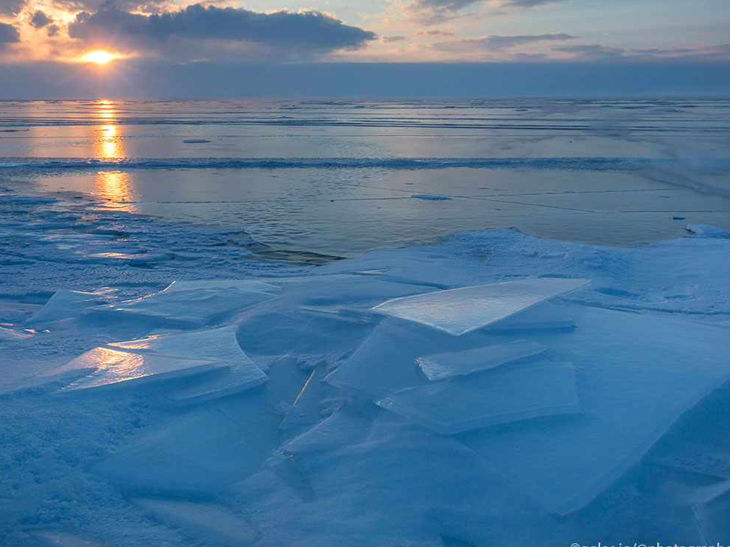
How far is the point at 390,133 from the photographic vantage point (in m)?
20.3

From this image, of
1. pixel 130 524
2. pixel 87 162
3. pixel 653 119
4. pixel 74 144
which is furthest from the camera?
pixel 653 119

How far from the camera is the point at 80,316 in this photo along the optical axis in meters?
3.28

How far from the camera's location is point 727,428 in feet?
7.03

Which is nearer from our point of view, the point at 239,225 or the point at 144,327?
the point at 144,327

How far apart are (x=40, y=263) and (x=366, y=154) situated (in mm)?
9541

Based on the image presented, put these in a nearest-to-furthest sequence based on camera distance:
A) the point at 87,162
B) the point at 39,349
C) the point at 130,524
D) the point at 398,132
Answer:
1. the point at 130,524
2. the point at 39,349
3. the point at 87,162
4. the point at 398,132

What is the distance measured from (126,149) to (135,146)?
0.87 meters

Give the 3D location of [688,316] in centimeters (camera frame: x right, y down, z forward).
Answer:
(203, 27, 331)

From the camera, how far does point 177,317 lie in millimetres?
3242

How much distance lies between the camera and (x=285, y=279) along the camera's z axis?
4.29 meters

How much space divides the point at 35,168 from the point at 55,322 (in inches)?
365

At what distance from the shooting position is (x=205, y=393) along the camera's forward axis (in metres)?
2.35

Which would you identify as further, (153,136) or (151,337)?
(153,136)

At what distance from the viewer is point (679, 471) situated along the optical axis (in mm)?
1939

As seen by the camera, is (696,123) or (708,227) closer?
(708,227)

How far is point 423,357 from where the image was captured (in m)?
2.47

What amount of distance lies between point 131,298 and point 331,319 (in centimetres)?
159

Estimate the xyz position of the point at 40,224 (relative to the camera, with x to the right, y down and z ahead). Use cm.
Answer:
(-373, -56, 622)

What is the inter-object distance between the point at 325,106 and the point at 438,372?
53450 mm

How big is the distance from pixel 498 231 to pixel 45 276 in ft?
14.2

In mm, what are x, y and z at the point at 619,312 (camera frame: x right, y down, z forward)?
(1532, 234, 3170)

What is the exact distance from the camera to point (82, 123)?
25.7 meters
